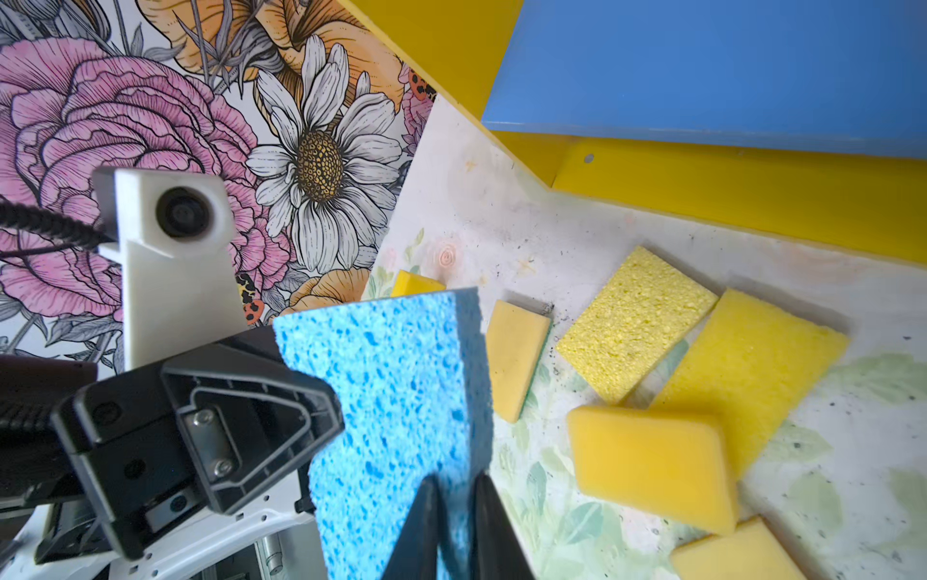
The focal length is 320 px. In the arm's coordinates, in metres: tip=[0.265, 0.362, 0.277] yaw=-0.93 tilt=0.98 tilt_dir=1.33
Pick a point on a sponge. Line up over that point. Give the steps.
Sponge: pixel (391, 401)
Spot straight below the gripper: (646, 427)
Error right in the image ~ -0.011 m
Error up in the image ~ 0.024 m
Image right, in the arm's axes = (cos(yaw), sin(yaw)) = (cos(-0.93), sin(-0.93)) = (0.598, -0.802)
Image up, in the arm's axes = (-sin(yaw), cos(yaw)) = (0.802, 0.598)
Move = error right * image right + error up * image up = -0.011 * (0.598, -0.802) + 0.024 * (0.802, 0.598) = (0.013, 0.023) m
Target = tip + move = (0.265, 0.362) + (0.013, 0.023) = (0.278, 0.385) m
Length of the move = sqrt(0.013**2 + 0.023**2) = 0.026 m
Lined up already (within 0.02 m)? 0.026 >= 0.02, so no
